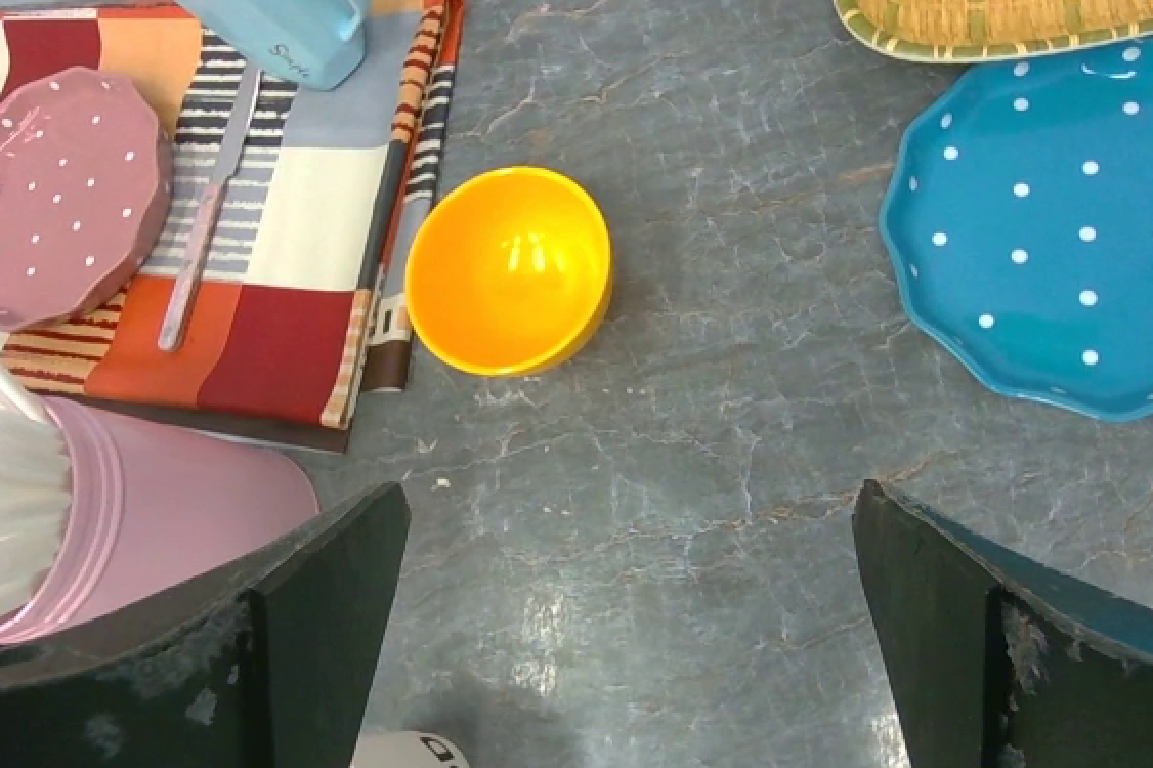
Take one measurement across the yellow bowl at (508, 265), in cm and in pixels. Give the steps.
Actual span ~ 10.8 cm
Edge pixels: (508, 168), (508, 373)
Apparent span = 373 - 168 = 205 px
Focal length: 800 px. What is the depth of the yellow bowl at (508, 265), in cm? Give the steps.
Depth = focal length * actual span / apparent span = 800 * 10.8 / 205 = 42.1 cm
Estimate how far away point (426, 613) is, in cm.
43.2
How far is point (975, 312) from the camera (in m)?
0.391
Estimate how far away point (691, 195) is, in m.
0.454
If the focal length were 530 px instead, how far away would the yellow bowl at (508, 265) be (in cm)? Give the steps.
Depth = focal length * actual span / apparent span = 530 * 10.8 / 205 = 27.9 cm
